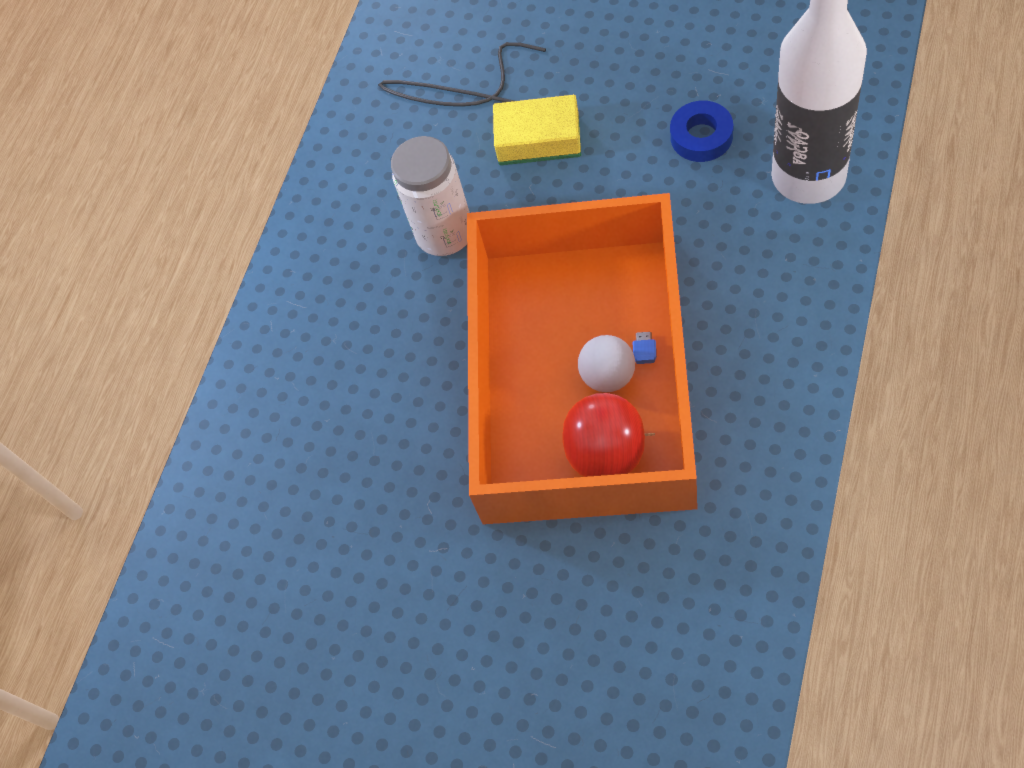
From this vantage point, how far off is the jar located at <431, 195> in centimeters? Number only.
122
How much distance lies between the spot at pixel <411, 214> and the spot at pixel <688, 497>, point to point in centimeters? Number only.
40
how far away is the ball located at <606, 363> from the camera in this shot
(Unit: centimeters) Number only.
118
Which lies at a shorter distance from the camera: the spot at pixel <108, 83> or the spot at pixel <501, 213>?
spot at pixel <501, 213>
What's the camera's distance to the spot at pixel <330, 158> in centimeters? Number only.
140
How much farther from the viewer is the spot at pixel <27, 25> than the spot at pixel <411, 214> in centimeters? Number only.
164
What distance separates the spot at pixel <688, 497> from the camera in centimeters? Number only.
113
